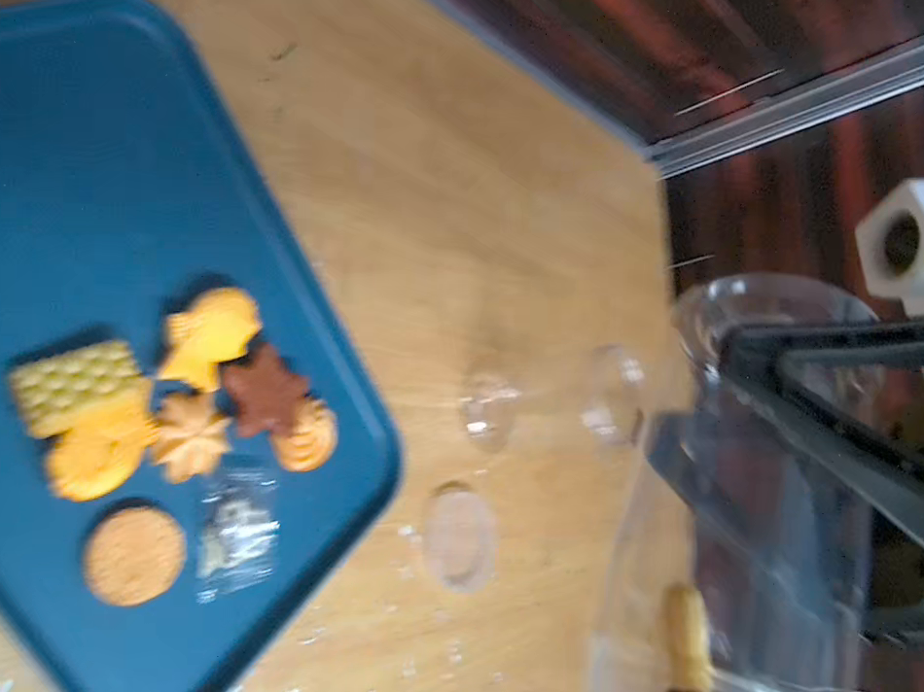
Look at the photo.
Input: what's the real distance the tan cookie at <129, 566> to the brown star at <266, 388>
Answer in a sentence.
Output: The brown star at <266, 388> lies at a distance from the tan cookie at <129, 566> of about 106 millimetres.
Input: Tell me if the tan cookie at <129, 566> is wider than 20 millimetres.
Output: yes
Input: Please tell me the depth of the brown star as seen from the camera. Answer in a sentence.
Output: The estimated depth of the brown star from the camera is 360 millimetres.
